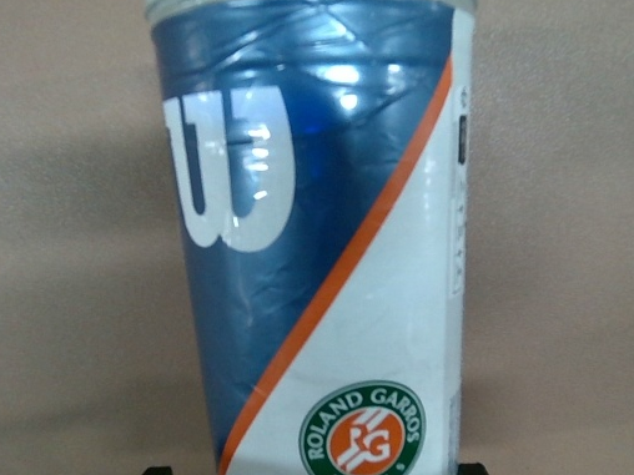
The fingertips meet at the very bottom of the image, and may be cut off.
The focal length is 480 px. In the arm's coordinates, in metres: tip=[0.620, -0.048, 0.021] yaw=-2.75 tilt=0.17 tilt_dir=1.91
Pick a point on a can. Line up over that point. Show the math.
Can: pixel (320, 282)
Spot straight below the gripper: (316, 473)
Gap right in the picture ≈ 0.005 m
Gap up in the picture ≈ 0.080 m
Picture right, in the arm's axes = (cos(yaw), sin(yaw)) = (cos(-2.75), sin(-2.75)) = (-0.924, -0.382)
Picture up, in the arm's axes = (-sin(yaw), cos(yaw)) = (0.382, -0.924)
Move = gap right × picture right + gap up × picture up = 0.005 × (-0.924, -0.382) + 0.080 × (0.382, -0.924) = (0.026, -0.076) m
Target = tip + move = (0.620, -0.048) + (0.026, -0.076) = (0.646, -0.124) m
Distance to move = √(0.026² + (-0.076)²) = 0.080 m
Lined up before moving (within 0.02 m)? 0.080 ≥ 0.02, so no
